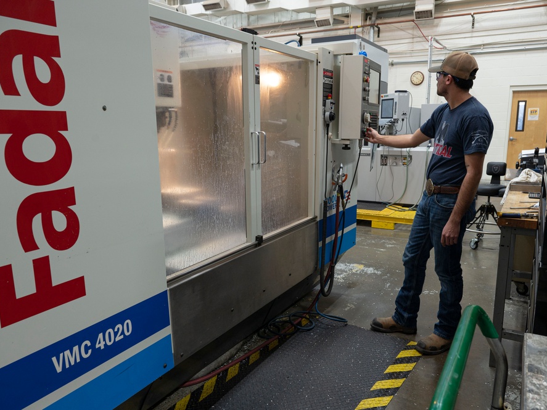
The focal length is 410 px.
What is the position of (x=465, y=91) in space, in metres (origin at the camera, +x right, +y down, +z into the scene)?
(0.97, -0.57, 2.04)

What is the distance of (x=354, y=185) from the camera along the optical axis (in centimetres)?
310

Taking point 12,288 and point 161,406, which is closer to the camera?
point 12,288

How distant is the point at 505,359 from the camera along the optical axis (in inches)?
48.1

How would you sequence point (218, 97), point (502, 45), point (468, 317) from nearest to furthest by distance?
1. point (468, 317)
2. point (218, 97)
3. point (502, 45)

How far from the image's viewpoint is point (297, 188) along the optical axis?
2593 mm

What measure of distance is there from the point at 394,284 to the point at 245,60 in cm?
215

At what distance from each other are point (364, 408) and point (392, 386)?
9.0 inches

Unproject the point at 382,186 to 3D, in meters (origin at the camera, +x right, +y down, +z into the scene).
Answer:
(1.48, -0.25, 5.56)

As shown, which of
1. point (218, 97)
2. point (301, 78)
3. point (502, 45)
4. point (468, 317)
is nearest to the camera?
point (468, 317)

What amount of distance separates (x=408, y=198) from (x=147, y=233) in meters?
4.58

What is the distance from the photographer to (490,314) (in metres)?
2.68

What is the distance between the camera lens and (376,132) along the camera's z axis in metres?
2.66

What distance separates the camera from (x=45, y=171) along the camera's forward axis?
110 centimetres

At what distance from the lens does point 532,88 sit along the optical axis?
6925 millimetres

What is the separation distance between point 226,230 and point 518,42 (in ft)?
23.0

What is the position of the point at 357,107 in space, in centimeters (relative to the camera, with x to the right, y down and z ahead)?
(53, -61, 257)

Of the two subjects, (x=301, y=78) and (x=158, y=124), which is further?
(x=301, y=78)

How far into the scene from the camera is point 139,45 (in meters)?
1.33

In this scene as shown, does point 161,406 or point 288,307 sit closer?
point 161,406

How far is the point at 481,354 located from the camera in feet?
7.28

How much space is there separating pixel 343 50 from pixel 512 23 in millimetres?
5791

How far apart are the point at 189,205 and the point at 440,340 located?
60.8 inches
